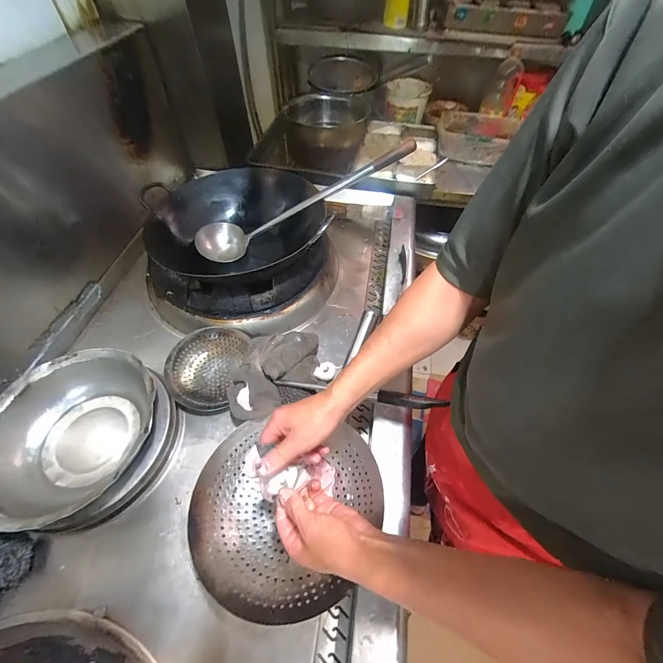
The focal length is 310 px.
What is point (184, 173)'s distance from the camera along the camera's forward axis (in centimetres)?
106.8

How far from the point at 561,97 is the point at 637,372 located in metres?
0.202

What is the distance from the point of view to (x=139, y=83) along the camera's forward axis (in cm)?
90.1

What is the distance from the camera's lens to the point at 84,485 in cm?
54.3

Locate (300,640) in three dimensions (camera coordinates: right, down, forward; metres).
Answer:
(-0.045, 0.456, 0.460)

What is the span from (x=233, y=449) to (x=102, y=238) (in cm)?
79.4

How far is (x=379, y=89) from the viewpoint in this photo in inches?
51.22

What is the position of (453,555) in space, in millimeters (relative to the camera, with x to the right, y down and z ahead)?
(128, 235, 327)

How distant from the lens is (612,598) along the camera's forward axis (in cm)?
25.1

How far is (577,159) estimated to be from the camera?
0.213 meters

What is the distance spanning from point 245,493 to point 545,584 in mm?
448

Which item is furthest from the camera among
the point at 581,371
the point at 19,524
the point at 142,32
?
the point at 142,32

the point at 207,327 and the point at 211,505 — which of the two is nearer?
the point at 211,505

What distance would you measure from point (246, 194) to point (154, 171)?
279 mm

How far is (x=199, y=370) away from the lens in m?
0.706

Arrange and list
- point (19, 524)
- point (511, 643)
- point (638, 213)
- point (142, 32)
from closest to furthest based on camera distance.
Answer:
point (638, 213)
point (511, 643)
point (19, 524)
point (142, 32)

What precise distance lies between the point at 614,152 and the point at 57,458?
85.0 cm

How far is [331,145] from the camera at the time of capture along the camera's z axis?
3.701ft

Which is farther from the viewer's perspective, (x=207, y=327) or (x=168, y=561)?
(x=207, y=327)

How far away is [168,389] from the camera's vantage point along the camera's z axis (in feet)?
2.094

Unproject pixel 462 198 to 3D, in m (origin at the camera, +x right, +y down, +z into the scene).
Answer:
(0.497, -0.504, 1.177)

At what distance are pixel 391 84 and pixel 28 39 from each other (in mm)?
1243

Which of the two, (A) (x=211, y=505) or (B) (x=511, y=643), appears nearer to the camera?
(B) (x=511, y=643)
